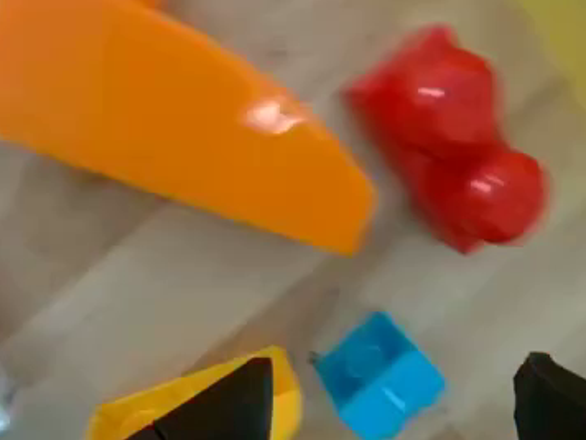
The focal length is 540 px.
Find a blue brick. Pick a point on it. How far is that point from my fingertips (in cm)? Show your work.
Where the fingertips would meet: pixel (393, 377), depth ≈ 11.0 cm
Blue brick: pixel (377, 374), depth ≈ 16.4 cm
Forward = object depth − fingertip depth = 16.4 − 11.0 = 5.4 cm
Right of the fingertips ≈ 0.0 cm
Down from the fingertips ≈ 0.9 cm
Straight-line distance = √(forward² + right² + down²) = √(5.4² + 0.0² + 0.9²) = 5.5 cm
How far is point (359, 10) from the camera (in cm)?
15.5
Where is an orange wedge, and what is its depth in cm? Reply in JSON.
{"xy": [168, 116], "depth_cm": 12.2}
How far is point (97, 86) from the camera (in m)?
0.115
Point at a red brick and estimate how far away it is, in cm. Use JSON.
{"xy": [446, 139], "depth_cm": 13.7}
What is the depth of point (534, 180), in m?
0.147
